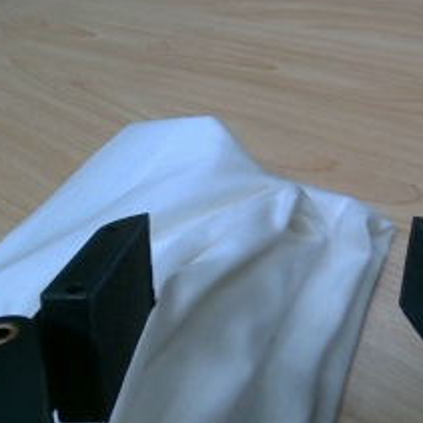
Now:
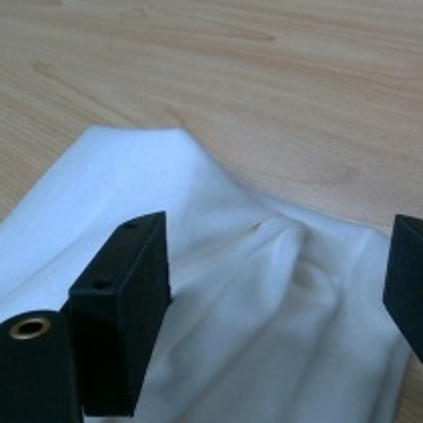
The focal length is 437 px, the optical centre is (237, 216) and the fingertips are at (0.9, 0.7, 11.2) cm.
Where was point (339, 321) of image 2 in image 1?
[324, 258]
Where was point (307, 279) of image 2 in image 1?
[300, 224]
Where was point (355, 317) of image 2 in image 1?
[336, 257]
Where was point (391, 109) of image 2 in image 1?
[366, 120]
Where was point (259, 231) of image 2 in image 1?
[267, 189]
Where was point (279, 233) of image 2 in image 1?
[283, 188]
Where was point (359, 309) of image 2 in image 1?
[339, 251]
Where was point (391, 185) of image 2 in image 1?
[365, 171]
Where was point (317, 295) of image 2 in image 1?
[309, 235]
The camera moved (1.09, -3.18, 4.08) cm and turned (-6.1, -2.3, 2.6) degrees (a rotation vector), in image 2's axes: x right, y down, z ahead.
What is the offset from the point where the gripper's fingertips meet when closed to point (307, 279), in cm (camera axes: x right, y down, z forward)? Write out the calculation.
Match in image 1: (300, 224)
Lens distortion: small
With the camera's turn undone = (300, 224) rotated by (6.1, 2.3, -2.6) degrees = (318, 174)
Parallax in y = 174 − 279 = -105 px
Pixels from centre = 174 − 216 = -42 px
Depth = (focal length × move down − pixels from centre × move ahead) ÷ parallax = (437 × (-3.18) − (-42) × 4.08) ÷ (-105) = (-1389.66 − (-171.36)) ÷ (-105) = -1218.3 ÷ (-105) = 11.6 cm
Right of the camera = (x − centre x) × depth ÷ focal length = (307 − 237) × 11.6 ÷ 437 = 1.9 cm
Down from the camera = (y − centre y) × depth ÷ focal length = (279 − 216) × 11.6 ÷ 437 = 1.7 cm
From the fingertips = (right, down, depth) − fingertips = (1.9, 1.7, 11.6) − (0.9, 0.7, 11.2) = (1.0, 1.0, 0.4) cm
Would the fingertips close on that exact spot? maybe
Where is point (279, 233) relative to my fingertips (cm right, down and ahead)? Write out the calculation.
Match in image 1: (283, 188)
Lens distortion: small
With the camera's turn undone = (283, 188) rotated by (6.1, 2.3, -2.6) degrees = (299, 138)
Parallax in y = 138 − 233 = -95 px
Pixels from centre = 138 − 216 = -78 px
Depth = (focal length × move down − pixels from centre × move ahead) ÷ parallax = (437 × (-3.18) − (-78) × 4.08) ÷ (-95) = (-1389.66 − (-318.24)) ÷ (-95) = -1071.42 ÷ (-95) = 11.3 cm
Right of the camera = (x − centre x) × depth ÷ focal length = (279 − 237) × 11.3 ÷ 437 = 1.1 cm
Down from the camera = (y − centre y) × depth ÷ focal length = (233 − 216) × 11.3 ÷ 437 = 0.4 cm
From the fingertips = (right, down, depth) − fingertips = (1.1, 0.4, 11.3) − (0.9, 0.7, 11.2) = (0.2, -0.3, 0.1) cm
Would the fingertips close on that exact spot? yes
